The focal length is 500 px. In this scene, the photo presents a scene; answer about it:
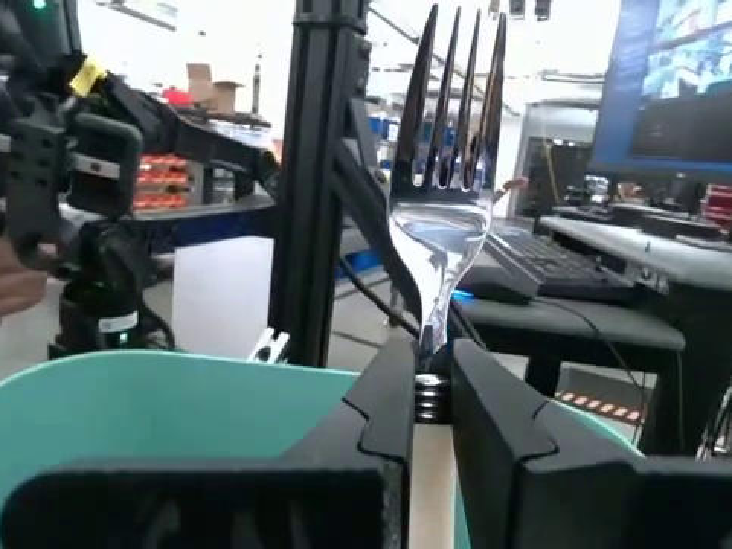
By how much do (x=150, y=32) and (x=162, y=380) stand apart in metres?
4.226

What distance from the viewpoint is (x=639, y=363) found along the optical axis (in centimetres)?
59.2

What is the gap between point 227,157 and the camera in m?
0.562

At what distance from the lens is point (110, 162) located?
1.088 ft

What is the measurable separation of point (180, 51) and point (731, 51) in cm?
379.5

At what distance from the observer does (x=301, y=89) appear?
301 millimetres

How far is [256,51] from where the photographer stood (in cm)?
359.2

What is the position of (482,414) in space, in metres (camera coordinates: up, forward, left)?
(-0.022, 0.076, -0.018)

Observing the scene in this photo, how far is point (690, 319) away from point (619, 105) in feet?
1.978

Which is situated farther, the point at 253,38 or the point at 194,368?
the point at 253,38

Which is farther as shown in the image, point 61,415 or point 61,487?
point 61,415

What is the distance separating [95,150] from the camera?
0.328m

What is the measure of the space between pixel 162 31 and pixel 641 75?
373.8 cm

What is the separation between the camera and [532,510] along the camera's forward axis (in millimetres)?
60

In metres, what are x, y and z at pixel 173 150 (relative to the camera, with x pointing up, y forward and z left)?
(0.124, 0.498, 0.193)

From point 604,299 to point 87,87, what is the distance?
2.146ft

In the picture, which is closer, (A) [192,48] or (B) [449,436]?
(B) [449,436]

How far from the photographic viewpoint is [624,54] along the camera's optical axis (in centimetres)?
100.6

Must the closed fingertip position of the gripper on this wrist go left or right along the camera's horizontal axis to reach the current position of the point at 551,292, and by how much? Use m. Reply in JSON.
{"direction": "right", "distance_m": 0.246}

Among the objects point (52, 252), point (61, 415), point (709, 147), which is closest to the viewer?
point (61, 415)

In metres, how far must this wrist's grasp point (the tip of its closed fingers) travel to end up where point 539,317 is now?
0.533

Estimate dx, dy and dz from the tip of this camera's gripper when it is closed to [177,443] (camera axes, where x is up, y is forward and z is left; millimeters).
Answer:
(-65, 139, 108)

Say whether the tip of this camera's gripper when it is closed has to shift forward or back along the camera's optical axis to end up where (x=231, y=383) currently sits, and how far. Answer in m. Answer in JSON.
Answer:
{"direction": "forward", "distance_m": 0.137}

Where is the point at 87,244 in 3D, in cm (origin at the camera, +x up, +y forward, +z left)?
(2.6, 43.7, 24.4)

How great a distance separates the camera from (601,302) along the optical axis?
687 millimetres

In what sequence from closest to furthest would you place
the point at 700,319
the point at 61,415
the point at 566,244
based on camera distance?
the point at 61,415 → the point at 700,319 → the point at 566,244

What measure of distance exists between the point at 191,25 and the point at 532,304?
3.883 metres
